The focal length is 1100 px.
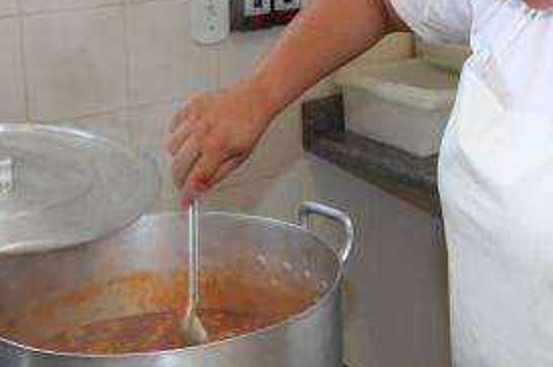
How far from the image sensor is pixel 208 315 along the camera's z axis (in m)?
1.29

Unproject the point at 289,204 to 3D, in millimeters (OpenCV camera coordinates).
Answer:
(25, 38, 2028)

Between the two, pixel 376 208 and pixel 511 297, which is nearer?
pixel 511 297

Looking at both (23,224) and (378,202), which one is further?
(378,202)

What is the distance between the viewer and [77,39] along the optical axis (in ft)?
5.51

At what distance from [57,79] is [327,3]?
52 cm

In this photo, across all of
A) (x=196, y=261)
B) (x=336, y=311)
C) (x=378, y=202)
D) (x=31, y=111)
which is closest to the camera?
(x=336, y=311)

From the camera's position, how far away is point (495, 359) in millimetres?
1124

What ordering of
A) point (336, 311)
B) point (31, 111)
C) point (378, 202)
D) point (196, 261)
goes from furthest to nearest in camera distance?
point (378, 202) → point (31, 111) → point (196, 261) → point (336, 311)

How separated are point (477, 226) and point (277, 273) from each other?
0.82 ft

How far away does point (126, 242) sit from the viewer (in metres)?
1.25

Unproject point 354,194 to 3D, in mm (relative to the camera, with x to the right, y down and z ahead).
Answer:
(148, 21, 2104)

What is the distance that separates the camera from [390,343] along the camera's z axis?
2.26 metres

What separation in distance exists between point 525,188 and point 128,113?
0.89 meters

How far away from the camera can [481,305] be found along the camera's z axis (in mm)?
1118

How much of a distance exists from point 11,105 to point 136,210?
0.48 metres

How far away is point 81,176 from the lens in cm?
131

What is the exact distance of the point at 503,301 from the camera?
108cm

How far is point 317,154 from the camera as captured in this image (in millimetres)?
2007

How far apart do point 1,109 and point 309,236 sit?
2.13 ft

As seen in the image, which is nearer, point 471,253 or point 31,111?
point 471,253

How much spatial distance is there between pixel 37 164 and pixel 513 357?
60 centimetres

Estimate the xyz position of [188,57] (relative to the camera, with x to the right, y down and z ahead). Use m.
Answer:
(-0.14, -0.21, 1.81)
